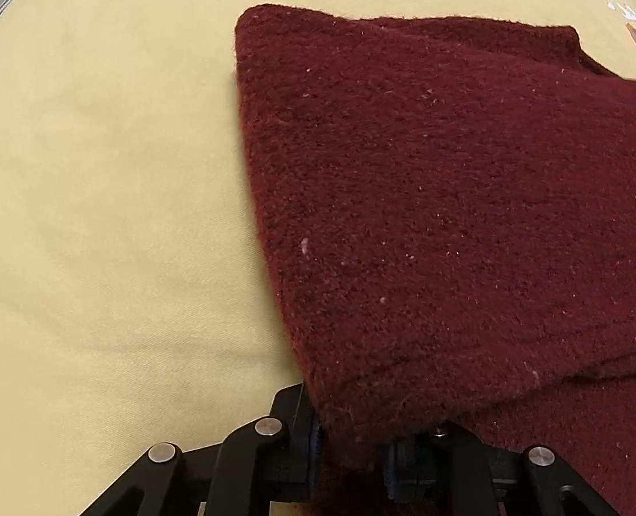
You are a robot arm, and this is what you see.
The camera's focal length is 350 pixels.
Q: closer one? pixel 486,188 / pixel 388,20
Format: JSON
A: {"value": "pixel 486,188"}
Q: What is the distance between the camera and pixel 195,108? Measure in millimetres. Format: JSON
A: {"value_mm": 157}
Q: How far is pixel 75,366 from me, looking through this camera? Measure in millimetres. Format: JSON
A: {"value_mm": 121}
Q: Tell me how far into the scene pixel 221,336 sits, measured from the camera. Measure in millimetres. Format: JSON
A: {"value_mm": 125}
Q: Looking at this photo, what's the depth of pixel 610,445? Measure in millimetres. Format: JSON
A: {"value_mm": 94}
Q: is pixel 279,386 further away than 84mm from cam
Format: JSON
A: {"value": true}
